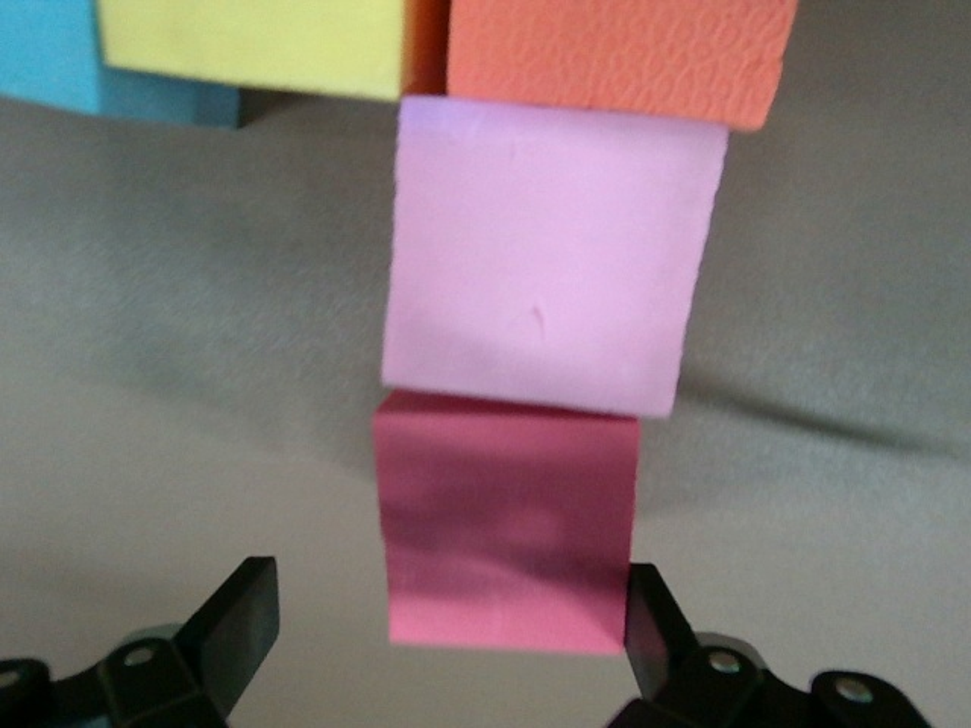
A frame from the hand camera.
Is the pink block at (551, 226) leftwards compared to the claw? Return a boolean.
False
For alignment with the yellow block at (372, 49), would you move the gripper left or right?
That's left.
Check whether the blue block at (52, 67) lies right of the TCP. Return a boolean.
False
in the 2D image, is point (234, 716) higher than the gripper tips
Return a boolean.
False.
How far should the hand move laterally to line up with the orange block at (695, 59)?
Around 0.047 m to the right.
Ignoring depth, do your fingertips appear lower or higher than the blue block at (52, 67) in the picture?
The fingertips are lower in the picture.
